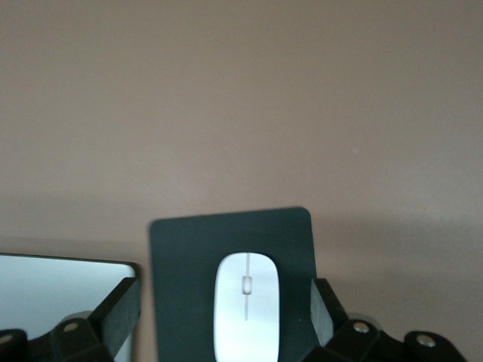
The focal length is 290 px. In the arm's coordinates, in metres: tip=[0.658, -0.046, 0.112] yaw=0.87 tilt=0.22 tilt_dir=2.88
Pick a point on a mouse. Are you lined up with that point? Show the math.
Mouse: pixel (247, 289)
Where the gripper would land: (243, 265)
Offset right in the picture ≈ 0.003 m
Offset up in the picture ≈ -0.022 m
Picture right, in the arm's axes = (cos(yaw), sin(yaw)) = (cos(0.87), sin(0.87)) = (0.645, 0.764)
Picture up, in the arm's axes = (-sin(yaw), cos(yaw)) = (-0.764, 0.645)
Move = offset right × picture right + offset up × picture up = 0.003 × (0.645, 0.764) + (-0.022) × (-0.764, 0.645) = (0.019, -0.012) m
Target = tip + move = (0.658, -0.046) + (0.019, -0.012) = (0.677, -0.058) m
Distance to move = √(0.019² + (-0.012)²) = 0.022 m
Lined up (within 0.02 m)? 0.022 ≥ 0.02, so no
